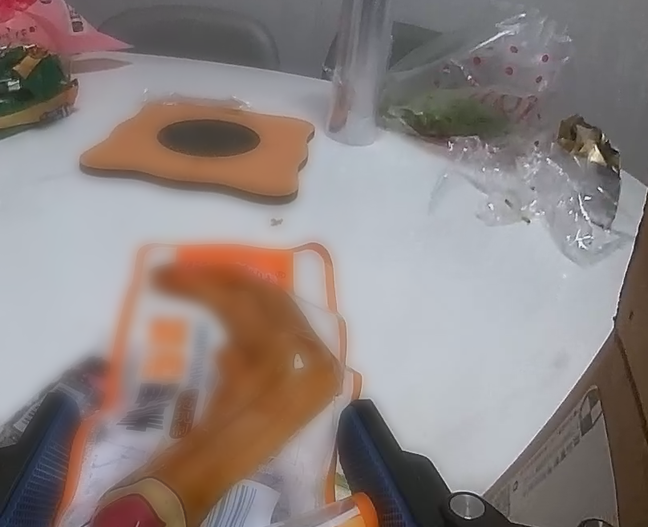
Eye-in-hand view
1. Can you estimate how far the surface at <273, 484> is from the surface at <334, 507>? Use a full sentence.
The distance from the surface at <334, 507> to the surface at <273, 484> is 2.1 cm.
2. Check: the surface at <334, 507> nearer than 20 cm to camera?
Yes.
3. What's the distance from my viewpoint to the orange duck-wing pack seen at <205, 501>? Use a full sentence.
The orange duck-wing pack seen at <205, 501> is at a depth of 9.0 cm.
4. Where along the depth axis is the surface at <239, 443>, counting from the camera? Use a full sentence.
Measured from the camera, the surface at <239, 443> is 10.7 cm away.
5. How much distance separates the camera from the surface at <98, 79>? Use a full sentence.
The distance between the lens and the surface at <98, 79> is 60.5 cm.
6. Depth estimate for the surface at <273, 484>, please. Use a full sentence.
The picture puts the surface at <273, 484> at a depth of 10.4 cm.
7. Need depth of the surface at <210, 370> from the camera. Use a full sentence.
The camera sees the surface at <210, 370> at a depth of 13.3 cm.
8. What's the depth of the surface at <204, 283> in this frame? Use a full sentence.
The camera sees the surface at <204, 283> at a depth of 16.7 cm.
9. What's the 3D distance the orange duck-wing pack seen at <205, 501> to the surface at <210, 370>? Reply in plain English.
Straight-line distance, the orange duck-wing pack seen at <205, 501> to the surface at <210, 370>: 4.8 cm.
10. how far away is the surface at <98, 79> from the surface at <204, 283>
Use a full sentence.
The Euclidean distance from the surface at <204, 283> to the surface at <98, 79> measures 57.7 cm.
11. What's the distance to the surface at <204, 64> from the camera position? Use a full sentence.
The surface at <204, 64> appears at a camera distance of 72.1 cm.
